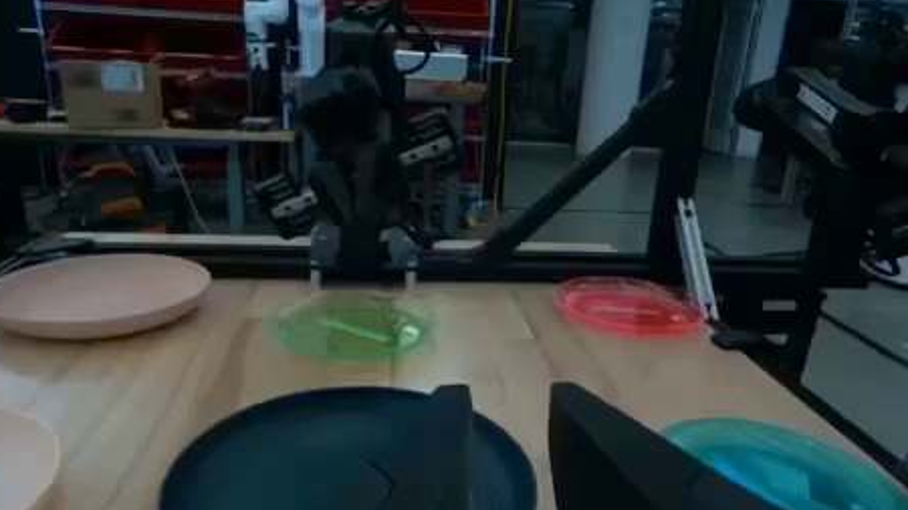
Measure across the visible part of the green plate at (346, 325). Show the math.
True size ≈ 15.0 cm
Opposite edges: (273, 326), (430, 326)
Apparent size = 430 - 273 = 157 px
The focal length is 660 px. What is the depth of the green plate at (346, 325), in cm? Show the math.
Distance = focal length × true size / apparent size = 660 × 15.0 / 157 = 63.1 cm
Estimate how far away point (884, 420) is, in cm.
230.7
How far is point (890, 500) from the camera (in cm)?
40.1
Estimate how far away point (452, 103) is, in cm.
267.6
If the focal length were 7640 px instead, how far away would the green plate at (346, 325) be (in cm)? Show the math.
Distance = focal length × true size / apparent size = 7640 × 15.0 / 157 = 729.9 cm
